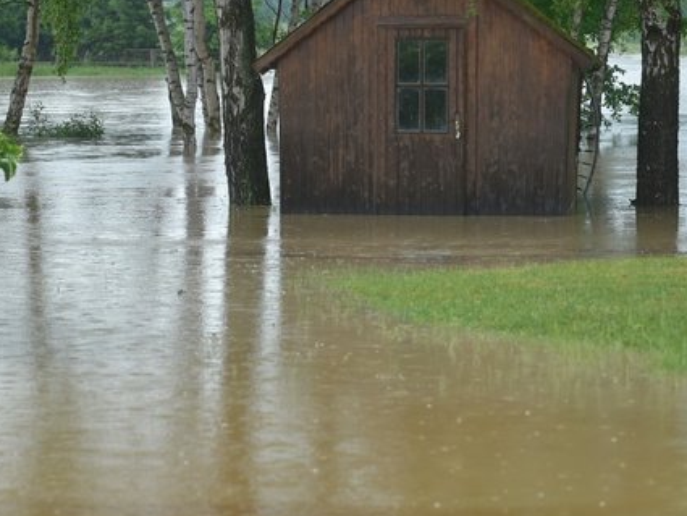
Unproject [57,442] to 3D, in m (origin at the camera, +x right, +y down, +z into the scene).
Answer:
(-1.71, 1.10, 12.40)

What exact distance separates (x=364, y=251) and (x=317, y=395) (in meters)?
8.67

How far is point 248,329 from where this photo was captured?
1679cm

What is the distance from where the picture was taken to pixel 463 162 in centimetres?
2641

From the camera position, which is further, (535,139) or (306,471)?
(535,139)

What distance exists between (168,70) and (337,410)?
3129 cm

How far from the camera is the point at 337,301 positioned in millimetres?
18299

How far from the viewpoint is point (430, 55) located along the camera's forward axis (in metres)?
26.2

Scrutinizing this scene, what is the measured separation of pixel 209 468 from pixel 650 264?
9075 millimetres

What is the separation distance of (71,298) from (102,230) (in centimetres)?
639

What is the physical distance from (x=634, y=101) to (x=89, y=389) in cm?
3173

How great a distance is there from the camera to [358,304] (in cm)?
1806

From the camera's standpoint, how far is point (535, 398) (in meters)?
13.7

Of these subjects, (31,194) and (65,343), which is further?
(31,194)

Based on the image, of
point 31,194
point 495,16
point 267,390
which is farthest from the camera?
point 31,194

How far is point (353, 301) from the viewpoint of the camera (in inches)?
719

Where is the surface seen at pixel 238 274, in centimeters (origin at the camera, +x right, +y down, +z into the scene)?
(-103, 16, 2043)

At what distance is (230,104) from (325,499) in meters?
17.5

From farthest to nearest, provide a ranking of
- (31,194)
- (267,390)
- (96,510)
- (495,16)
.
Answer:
1. (31,194)
2. (495,16)
3. (267,390)
4. (96,510)

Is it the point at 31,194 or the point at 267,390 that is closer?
the point at 267,390

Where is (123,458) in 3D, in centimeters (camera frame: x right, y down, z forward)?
(-126, 115, 1194)

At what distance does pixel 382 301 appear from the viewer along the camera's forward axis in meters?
18.2

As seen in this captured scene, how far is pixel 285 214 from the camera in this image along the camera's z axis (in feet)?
87.7
